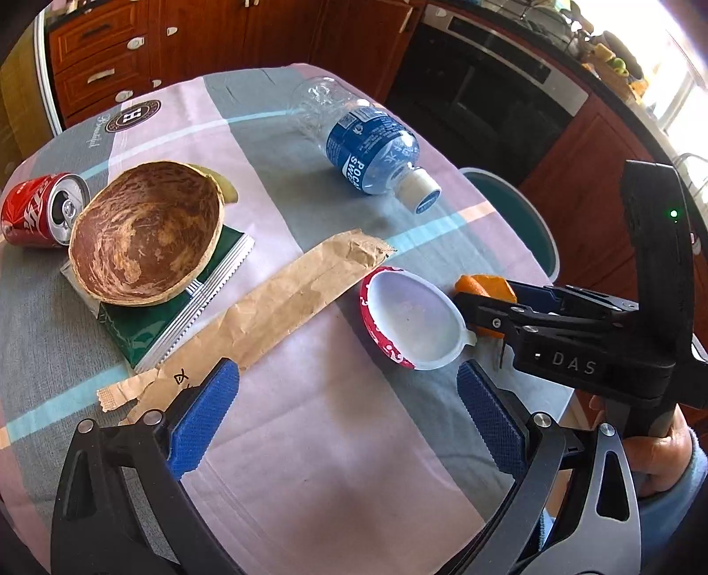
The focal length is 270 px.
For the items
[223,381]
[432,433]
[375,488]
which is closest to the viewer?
[223,381]

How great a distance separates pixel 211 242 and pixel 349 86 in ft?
1.230

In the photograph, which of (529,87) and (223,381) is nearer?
(223,381)

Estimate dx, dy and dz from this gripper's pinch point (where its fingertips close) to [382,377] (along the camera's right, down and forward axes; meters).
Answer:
(0.021, 0.017, 0.018)

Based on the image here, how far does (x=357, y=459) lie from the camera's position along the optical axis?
0.405ft

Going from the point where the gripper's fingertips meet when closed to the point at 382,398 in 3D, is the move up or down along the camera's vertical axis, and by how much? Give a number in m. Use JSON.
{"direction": "down", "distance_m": 0.028}

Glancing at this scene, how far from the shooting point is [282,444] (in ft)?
0.390

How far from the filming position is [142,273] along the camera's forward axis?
13.5 cm

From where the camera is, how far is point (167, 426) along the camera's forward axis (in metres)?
0.061

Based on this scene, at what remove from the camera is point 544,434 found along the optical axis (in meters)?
0.055

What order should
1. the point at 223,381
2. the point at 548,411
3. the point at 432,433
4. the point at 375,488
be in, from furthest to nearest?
the point at 548,411 → the point at 432,433 → the point at 375,488 → the point at 223,381

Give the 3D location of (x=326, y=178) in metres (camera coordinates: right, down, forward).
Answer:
(-0.017, -0.092, 0.216)

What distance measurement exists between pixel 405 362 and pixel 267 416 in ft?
0.248

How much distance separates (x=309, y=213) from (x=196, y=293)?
9.7cm

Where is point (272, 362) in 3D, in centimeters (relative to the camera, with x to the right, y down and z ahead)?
(-3.9, 4.0, 13.8)

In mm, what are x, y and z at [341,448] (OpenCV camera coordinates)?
(-2, 84, 125)

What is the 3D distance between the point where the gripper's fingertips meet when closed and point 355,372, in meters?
0.021

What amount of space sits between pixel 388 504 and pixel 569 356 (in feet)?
0.390

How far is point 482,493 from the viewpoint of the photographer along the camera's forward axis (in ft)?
0.402

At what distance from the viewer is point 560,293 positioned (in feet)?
0.501

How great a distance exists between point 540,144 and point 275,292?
77.5 centimetres

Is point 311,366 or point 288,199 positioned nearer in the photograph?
point 311,366

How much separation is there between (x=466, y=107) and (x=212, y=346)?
0.899 meters

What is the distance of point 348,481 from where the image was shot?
0.116 metres

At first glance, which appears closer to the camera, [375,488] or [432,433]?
[375,488]

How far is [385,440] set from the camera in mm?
132

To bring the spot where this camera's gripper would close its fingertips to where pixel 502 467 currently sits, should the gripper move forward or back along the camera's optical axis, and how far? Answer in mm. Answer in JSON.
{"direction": "back", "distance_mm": 68}
